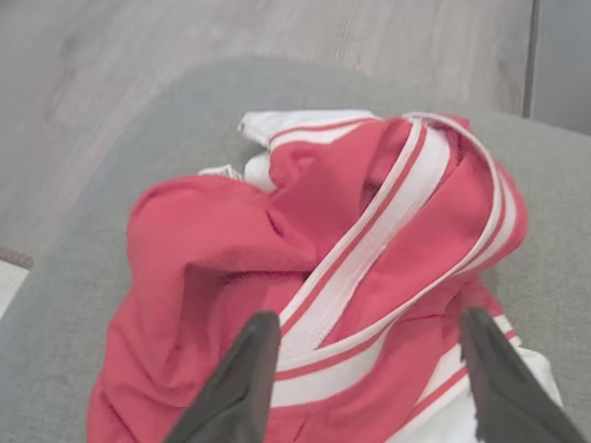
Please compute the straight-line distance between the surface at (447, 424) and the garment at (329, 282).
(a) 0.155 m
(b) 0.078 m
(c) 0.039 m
(b)
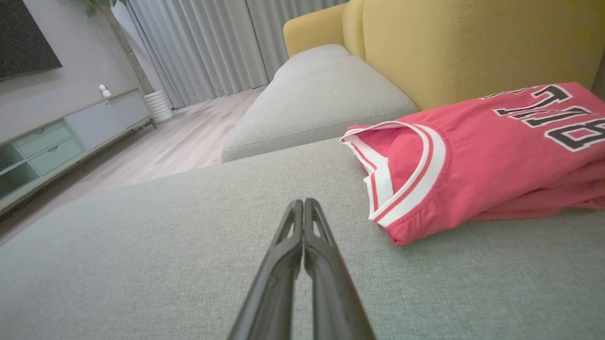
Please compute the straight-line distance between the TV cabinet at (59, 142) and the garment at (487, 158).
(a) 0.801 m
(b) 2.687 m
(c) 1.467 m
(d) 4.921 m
(b)
